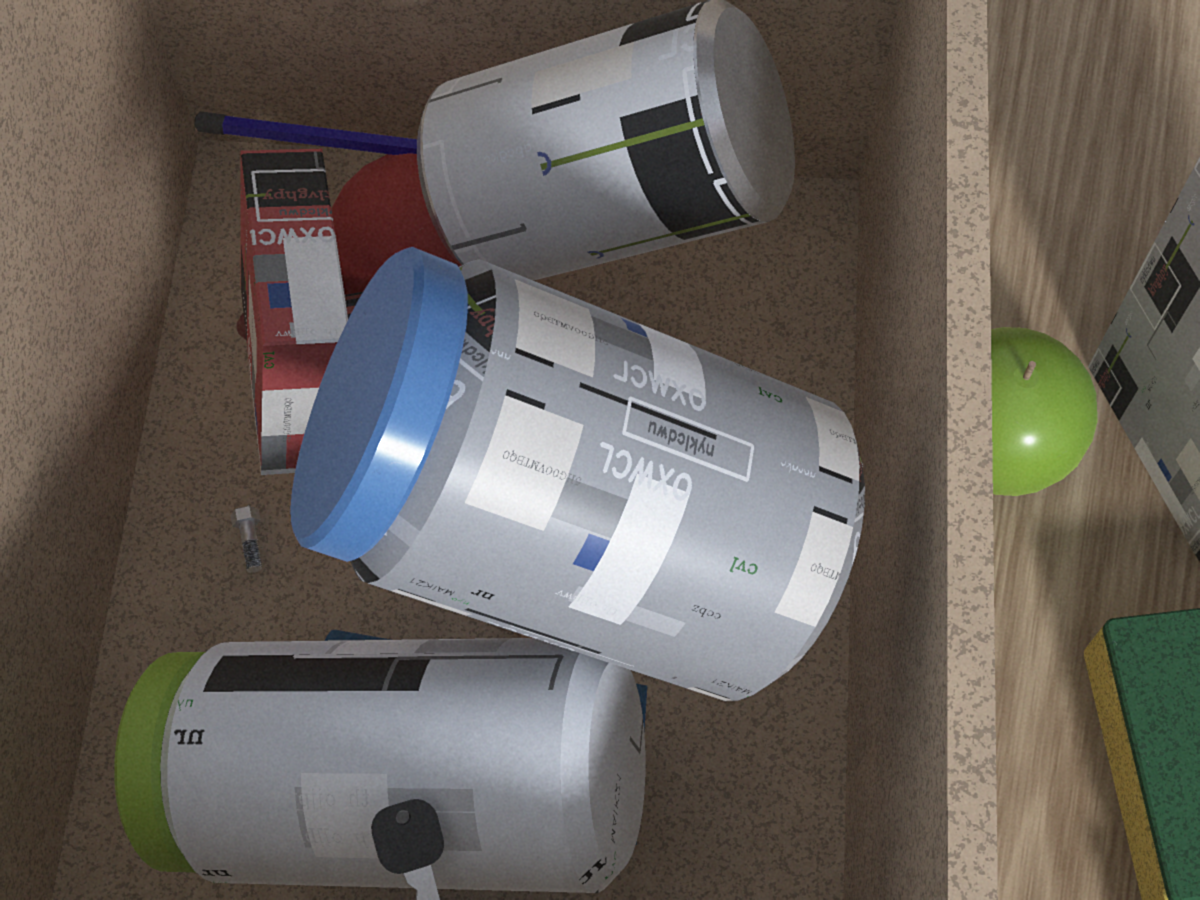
Measured across, the jar at column 372, row 740 comes to 0.070 m.
Based on the photo, the length of the jar at column 372, row 740 is estimated at 0.154 m.
The camera's distance to the box at column 287, row 293 comes out to 0.584 m.
The distance between the lens and the jar at column 372, row 740 is 0.507 m.
